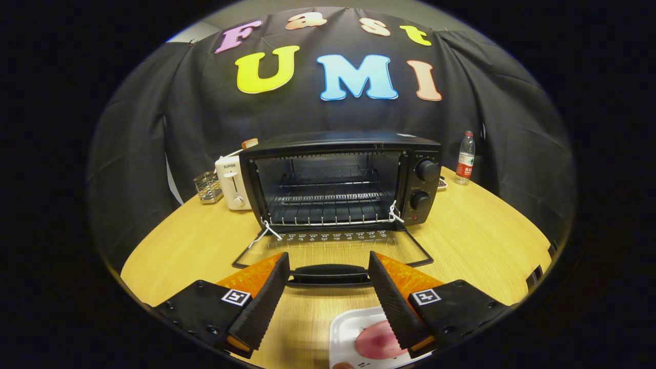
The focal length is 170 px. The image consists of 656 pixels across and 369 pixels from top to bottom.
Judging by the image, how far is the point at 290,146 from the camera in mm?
225

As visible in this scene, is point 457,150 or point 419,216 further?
point 457,150

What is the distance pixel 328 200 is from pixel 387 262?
24.5 cm

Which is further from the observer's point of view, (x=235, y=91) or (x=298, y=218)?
(x=235, y=91)

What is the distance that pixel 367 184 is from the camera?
1.369 ft

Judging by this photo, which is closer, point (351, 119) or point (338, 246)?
point (338, 246)

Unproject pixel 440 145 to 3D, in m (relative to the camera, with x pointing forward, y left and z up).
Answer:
(0.224, -0.177, 0.085)

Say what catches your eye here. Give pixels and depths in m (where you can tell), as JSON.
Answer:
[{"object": "wooden table", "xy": [476, 241]}, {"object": "wire rack", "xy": [328, 211]}, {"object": "clear plastic bottle", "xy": [465, 158]}, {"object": "white plate", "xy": [342, 328]}, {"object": "white toaster", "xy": [231, 182], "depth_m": 0.335}, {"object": "food", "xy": [373, 343]}]

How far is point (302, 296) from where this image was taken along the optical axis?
0.185 meters

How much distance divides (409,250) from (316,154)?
23.5 cm

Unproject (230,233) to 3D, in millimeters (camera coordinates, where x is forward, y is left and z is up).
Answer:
(306, 221, -105)

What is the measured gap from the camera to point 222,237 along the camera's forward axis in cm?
29.3

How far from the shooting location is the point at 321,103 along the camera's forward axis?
60.9 centimetres

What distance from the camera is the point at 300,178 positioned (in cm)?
45.7

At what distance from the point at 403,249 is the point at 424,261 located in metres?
0.045

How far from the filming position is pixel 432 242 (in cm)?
25.7

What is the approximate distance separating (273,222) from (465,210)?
445 millimetres

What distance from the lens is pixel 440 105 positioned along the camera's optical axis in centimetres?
62.5
